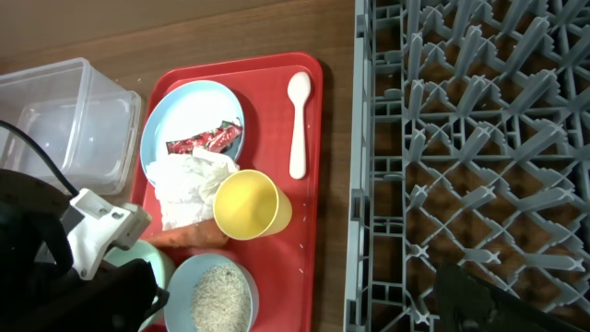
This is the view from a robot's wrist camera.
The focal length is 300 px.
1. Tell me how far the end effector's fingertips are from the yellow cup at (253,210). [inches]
11.7 inches
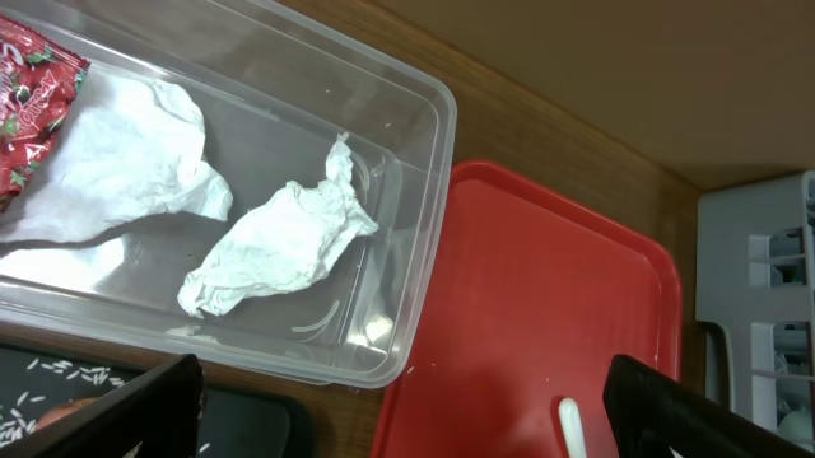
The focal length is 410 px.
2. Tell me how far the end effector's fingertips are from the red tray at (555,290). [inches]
12.8 inches
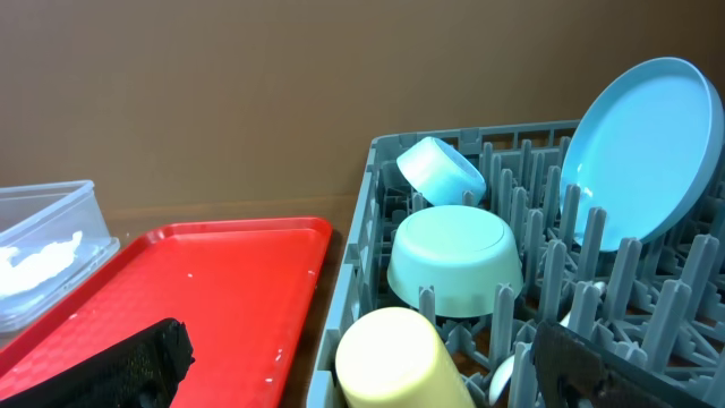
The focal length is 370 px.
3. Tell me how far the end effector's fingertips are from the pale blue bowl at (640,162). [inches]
14.8 inches
